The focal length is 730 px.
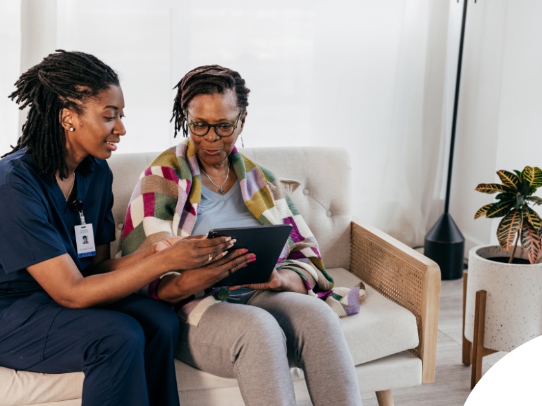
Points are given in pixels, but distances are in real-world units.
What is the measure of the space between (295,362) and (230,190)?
54 centimetres

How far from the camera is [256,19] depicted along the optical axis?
3.32m

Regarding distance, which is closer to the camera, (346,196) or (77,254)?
(77,254)

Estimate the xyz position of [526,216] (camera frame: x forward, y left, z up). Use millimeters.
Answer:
(2296, -801, -42)

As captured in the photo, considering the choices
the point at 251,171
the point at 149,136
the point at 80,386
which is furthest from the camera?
the point at 149,136

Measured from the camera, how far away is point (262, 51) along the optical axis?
3.37m

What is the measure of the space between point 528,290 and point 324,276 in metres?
0.70

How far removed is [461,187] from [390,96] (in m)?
0.63

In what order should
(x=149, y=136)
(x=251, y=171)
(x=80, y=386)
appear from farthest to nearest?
(x=149, y=136) → (x=251, y=171) → (x=80, y=386)

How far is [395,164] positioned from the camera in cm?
373

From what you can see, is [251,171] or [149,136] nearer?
[251,171]

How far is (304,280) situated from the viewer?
6.40 ft

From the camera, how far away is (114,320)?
1.60 meters

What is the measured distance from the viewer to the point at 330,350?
1.69 metres

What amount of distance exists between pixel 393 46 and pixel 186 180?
196 cm

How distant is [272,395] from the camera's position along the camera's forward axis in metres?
1.59

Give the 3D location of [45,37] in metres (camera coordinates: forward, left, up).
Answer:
(3.00, 0.92, 0.68)

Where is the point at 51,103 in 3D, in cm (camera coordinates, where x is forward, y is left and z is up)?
(173, 52, 23)

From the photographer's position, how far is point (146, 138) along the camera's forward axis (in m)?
3.31

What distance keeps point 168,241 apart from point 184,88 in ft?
1.56

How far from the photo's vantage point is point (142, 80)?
3238 millimetres

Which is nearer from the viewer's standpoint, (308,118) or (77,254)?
(77,254)

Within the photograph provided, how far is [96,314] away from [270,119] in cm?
200
